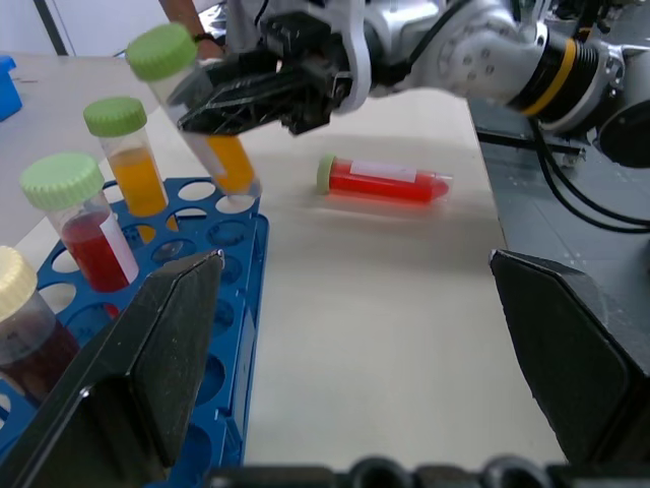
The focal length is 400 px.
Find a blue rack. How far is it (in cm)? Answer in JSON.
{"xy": [215, 441], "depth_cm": 16.7}
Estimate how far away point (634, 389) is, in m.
0.058
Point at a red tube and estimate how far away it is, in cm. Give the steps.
Location: (396, 182)
Edges: (318, 173), (449, 187)
Apparent size = √((449 − 318)² + (187 − 173)²) = 132 px
Physical size ≈ 11.1 cm
Depth = focal length × physical size / apparent size = 400 × 11.1 / 132 = 33.6 cm
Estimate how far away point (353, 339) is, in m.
0.250
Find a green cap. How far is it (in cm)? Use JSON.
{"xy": [62, 180], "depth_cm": 18.0}
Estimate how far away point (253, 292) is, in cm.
26.8
